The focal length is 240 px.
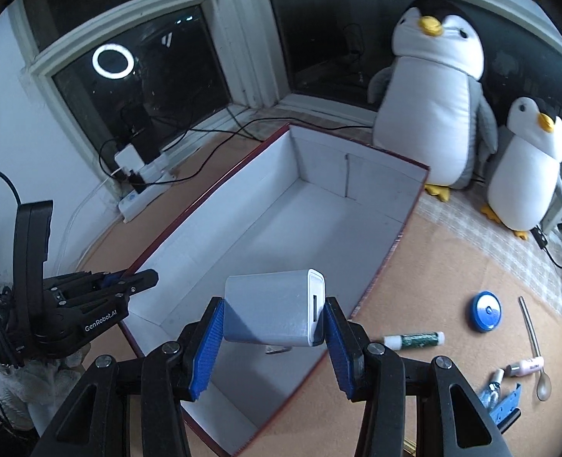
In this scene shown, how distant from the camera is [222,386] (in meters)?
0.207

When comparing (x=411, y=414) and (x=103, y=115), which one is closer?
(x=411, y=414)

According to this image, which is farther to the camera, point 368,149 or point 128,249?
point 128,249

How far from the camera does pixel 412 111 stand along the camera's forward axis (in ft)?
0.839

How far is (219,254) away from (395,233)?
230 mm

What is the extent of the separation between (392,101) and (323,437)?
422mm

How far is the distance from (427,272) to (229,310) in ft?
0.808

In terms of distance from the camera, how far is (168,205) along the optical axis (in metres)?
0.399

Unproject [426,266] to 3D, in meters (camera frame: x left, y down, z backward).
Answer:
(-0.180, 0.045, -0.251)

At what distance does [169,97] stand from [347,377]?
582mm

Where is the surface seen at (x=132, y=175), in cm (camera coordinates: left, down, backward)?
(27.5, -10.2, -37.2)

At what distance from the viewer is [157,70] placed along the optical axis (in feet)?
1.250

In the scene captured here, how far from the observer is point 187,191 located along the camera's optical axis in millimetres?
410

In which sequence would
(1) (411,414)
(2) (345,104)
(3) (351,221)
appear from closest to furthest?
(1) (411,414), (3) (351,221), (2) (345,104)

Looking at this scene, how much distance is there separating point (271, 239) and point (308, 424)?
22.7 centimetres

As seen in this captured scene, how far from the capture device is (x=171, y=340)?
244 mm

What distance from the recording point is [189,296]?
275 millimetres

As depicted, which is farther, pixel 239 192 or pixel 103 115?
pixel 103 115

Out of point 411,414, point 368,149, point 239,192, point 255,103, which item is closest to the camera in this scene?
point 411,414

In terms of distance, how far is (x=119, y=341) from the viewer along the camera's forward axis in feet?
0.824

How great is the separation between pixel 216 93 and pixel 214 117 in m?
0.069

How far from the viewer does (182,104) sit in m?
0.472

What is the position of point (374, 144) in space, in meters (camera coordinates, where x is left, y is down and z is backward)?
(-0.154, -0.140, -0.353)
